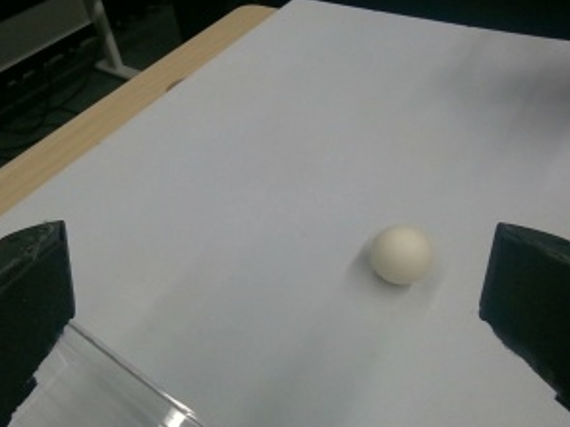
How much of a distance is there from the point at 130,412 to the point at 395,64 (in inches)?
17.43

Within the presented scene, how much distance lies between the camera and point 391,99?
1.485ft

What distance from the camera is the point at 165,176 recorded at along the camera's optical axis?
1.271ft

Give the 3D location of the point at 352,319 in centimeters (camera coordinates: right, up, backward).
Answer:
(4.4, -7.1, -28.8)

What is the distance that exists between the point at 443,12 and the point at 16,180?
1.930ft

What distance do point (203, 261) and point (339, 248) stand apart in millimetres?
105

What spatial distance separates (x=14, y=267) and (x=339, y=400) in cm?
22.9

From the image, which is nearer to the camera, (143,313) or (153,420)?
(153,420)

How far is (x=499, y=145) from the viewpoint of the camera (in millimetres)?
398

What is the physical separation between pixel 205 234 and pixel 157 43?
2061 millimetres

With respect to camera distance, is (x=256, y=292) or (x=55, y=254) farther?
(x=256, y=292)

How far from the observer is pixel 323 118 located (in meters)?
0.437

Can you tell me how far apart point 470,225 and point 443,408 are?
14.5 centimetres

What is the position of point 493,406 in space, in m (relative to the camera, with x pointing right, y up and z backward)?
(0.117, -0.110, -0.252)

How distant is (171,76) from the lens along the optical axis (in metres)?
0.540

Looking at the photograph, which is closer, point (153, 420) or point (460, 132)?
point (153, 420)

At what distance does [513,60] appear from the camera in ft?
1.599

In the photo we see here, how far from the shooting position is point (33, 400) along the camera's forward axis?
0.828 ft

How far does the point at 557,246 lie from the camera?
0.076 meters

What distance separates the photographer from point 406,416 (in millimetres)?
248

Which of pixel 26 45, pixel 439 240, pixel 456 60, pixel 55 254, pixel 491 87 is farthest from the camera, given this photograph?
pixel 26 45

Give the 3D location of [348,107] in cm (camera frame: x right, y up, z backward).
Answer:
(6.5, 11.1, -44.8)

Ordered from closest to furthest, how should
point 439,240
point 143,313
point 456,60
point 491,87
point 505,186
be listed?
point 143,313 < point 439,240 < point 505,186 < point 491,87 < point 456,60
